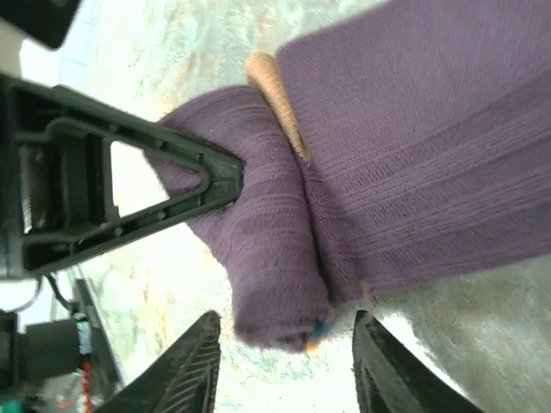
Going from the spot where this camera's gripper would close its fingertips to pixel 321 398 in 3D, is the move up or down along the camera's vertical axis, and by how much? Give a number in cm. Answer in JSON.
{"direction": "down", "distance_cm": 3.8}

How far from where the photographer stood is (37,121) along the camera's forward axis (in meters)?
0.107

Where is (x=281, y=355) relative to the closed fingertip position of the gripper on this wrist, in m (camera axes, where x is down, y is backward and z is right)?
(0.029, -0.049, -0.001)

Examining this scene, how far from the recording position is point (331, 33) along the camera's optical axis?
4.56 inches

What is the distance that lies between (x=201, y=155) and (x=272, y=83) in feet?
0.128

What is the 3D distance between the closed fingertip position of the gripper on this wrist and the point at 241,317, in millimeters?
14

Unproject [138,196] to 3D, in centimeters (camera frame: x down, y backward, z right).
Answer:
(-0.9, -30.2, -12.6)

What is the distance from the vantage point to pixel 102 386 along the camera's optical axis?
0.341 metres

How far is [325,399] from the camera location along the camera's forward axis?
0.409 feet

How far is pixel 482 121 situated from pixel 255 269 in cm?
7.5

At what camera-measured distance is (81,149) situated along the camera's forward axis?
125mm

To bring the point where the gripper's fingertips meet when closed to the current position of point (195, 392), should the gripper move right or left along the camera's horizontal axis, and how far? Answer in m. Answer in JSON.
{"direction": "left", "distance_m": 0.021}

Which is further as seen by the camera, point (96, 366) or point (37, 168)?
point (96, 366)

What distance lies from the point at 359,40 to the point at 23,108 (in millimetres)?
109

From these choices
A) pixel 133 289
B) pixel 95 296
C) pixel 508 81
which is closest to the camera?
pixel 508 81

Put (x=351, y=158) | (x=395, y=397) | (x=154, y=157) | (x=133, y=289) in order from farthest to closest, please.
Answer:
(x=133, y=289) > (x=154, y=157) > (x=351, y=158) > (x=395, y=397)

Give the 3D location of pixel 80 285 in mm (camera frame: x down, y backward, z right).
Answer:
(109, -466, -277)

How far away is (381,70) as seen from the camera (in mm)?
103

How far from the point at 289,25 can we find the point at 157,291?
0.206 m

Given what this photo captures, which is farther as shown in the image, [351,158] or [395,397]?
[351,158]

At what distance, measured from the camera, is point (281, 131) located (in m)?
0.126

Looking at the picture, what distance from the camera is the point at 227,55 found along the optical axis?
7.44 inches

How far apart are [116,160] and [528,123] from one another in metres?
0.367

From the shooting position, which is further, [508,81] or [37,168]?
[37,168]

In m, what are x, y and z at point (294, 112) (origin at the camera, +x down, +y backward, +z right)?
(-0.034, -0.119, 0.005)

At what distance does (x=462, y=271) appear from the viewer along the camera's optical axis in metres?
0.090

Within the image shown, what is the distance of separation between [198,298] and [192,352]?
140 mm
